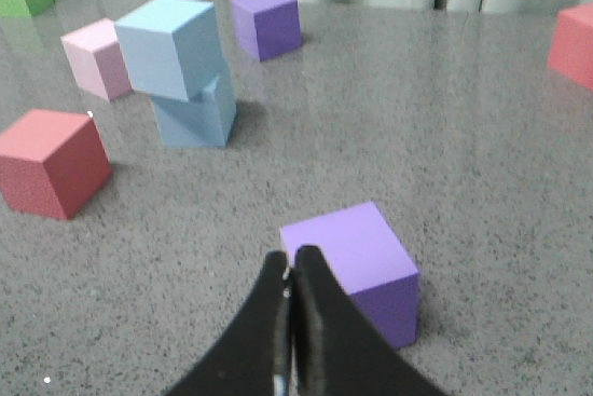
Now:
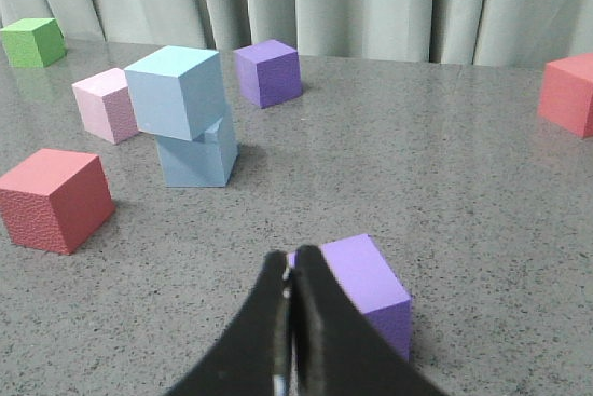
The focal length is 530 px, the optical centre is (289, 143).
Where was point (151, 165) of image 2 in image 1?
[147, 124]
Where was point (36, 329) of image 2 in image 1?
[37, 299]
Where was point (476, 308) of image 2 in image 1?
[483, 274]
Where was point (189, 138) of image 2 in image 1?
[185, 97]
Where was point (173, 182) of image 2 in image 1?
[170, 143]
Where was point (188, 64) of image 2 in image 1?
[181, 18]
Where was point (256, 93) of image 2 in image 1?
[253, 45]
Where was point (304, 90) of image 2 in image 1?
[304, 41]
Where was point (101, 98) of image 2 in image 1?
[92, 53]
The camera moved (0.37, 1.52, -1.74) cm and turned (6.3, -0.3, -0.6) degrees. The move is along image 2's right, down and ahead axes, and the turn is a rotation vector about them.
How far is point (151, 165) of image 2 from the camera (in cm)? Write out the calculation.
In image 1: (147, 124)
Lens distortion: small
With the camera's turn undone = (147, 124) rotated by (-6.3, 0.3, 0.6) degrees = (150, 181)
Shift in y = 181 − 165 = 16 px
Pixels from centre = 181 − 143 = 38 px
Depth = (focal length × move down − pixels from centre × move ahead) / shift = (530 × 1.52 − 38 × (-1.74)) / 16 = (805.6 − (-66.12)) / 16 = 871.72 / 16 = 54.5 cm
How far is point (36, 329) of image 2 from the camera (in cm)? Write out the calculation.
In image 1: (37, 299)
Lens distortion: small
With the camera's turn undone = (37, 299) rotated by (-6.3, 0.3, 0.6) degrees = (29, 361)
Shift in y = 361 − 329 = 32 px
Pixels from centre = 361 − 143 = 218 px
Depth = (focal length × move down − pixels from centre × move ahead) / shift = (530 × 1.52 − 218 × (-1.74)) / 32 = (805.6 − (-379.32)) / 32 = 1184.92 / 32 = 37.0 cm
